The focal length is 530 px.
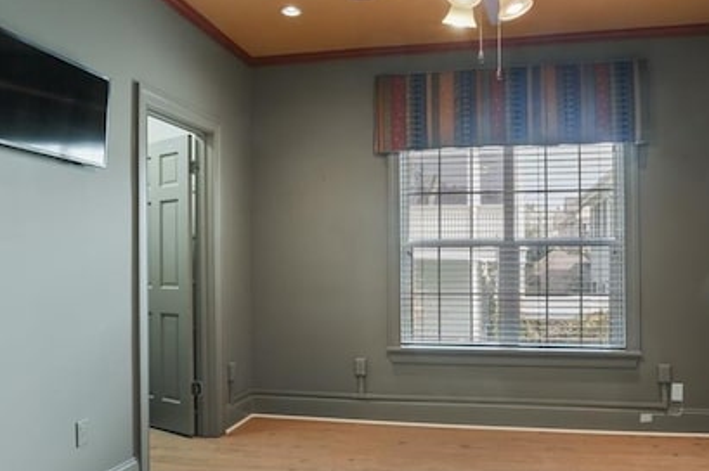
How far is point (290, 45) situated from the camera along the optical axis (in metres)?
4.00

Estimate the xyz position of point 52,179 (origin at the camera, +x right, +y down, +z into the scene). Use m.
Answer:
(-1.32, -0.24, 2.47)

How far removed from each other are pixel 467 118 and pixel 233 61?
5.81ft

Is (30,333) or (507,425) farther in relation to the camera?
(507,425)

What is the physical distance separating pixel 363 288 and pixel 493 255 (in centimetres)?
101

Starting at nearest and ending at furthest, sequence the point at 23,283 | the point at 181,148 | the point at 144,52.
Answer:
the point at 23,283
the point at 144,52
the point at 181,148

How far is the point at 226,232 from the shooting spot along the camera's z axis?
3.90m

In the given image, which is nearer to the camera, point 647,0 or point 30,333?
point 30,333

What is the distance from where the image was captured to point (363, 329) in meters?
3.98

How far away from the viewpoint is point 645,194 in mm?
3516

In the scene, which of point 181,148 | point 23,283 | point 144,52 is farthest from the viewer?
point 181,148

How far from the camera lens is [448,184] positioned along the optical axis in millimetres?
3920

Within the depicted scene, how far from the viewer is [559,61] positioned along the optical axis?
12.2 ft

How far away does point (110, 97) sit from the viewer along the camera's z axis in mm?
2805

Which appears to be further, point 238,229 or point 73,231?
point 238,229

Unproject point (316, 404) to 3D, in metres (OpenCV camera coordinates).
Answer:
(-0.28, 1.31, 4.03)

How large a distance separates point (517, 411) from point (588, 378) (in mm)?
555

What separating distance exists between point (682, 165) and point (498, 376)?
6.38 feet

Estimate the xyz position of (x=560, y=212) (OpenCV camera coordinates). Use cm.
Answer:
(149, -16, 369)

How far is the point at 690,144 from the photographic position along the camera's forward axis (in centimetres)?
347

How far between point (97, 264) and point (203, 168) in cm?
126

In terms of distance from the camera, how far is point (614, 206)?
3597 mm

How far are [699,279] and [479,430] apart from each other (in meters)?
1.85
